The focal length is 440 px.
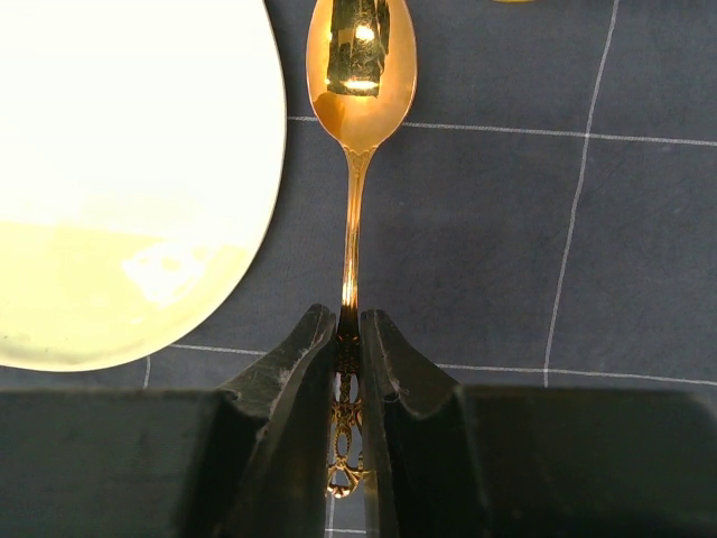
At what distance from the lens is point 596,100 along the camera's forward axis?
0.162 meters

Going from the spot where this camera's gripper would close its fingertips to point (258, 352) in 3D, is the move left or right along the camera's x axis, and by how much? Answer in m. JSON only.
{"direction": "left", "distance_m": 0.039}

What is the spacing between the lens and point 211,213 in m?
0.172

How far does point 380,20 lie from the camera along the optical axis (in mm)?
125

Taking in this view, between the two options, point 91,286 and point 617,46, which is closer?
point 617,46

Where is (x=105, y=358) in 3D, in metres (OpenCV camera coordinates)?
(-0.105, 0.039, 0.184)

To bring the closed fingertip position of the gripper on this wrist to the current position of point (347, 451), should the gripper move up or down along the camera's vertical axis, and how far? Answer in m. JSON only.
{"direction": "down", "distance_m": 0.040}

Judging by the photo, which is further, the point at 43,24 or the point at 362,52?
the point at 43,24

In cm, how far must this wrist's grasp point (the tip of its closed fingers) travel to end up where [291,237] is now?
4.8

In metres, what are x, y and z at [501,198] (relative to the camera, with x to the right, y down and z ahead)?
(0.057, -0.026, 0.172)

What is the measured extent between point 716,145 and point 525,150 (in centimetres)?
7.1

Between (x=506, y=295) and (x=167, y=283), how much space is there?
13.9 cm

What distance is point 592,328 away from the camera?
183 mm

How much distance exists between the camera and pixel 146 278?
0.588 ft

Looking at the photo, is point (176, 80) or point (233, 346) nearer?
point (176, 80)

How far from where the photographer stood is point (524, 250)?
0.176m

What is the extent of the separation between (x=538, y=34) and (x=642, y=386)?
150 millimetres

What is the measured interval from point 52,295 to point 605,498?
0.692 feet

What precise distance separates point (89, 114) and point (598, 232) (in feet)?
0.665

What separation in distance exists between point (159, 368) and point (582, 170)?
7.61 inches

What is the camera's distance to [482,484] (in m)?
0.033

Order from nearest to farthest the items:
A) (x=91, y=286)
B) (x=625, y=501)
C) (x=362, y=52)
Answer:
(x=625, y=501)
(x=362, y=52)
(x=91, y=286)

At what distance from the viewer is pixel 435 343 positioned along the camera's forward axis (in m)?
0.186

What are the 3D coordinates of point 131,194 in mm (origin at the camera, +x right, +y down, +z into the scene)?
(-88, -28, 172)

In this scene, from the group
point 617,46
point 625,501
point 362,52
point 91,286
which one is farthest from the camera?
point 91,286

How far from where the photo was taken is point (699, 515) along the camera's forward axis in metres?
0.028

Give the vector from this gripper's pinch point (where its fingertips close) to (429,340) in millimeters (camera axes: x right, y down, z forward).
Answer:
(34, 13, 37)
